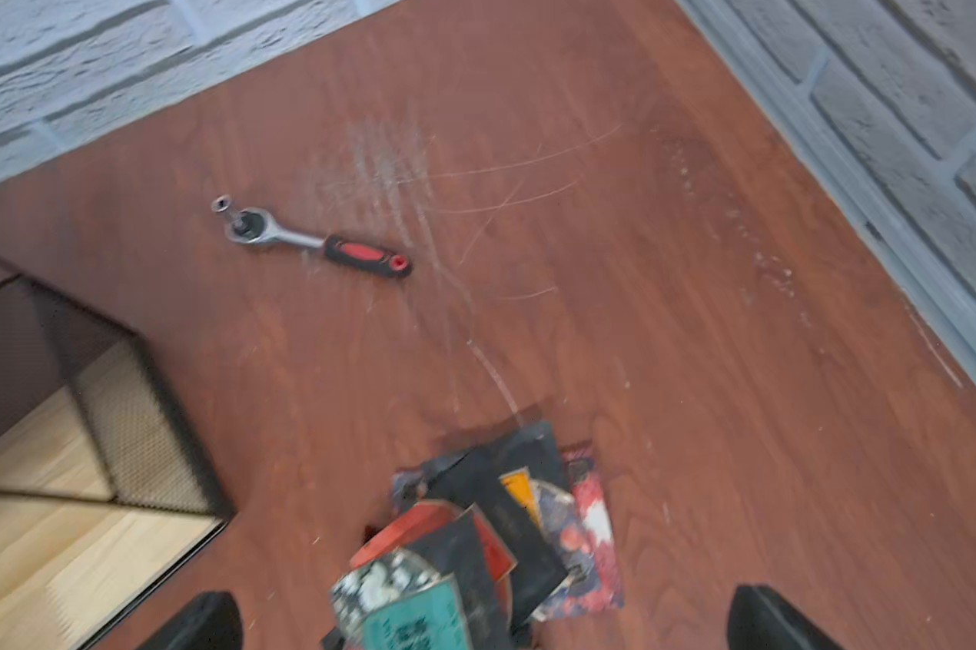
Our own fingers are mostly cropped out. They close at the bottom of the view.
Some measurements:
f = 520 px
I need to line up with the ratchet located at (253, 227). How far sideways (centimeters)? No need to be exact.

About 18 centimeters to the left, I think.

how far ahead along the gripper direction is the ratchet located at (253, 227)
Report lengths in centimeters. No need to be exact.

The ratchet located at (253, 227) is 31 centimeters ahead.

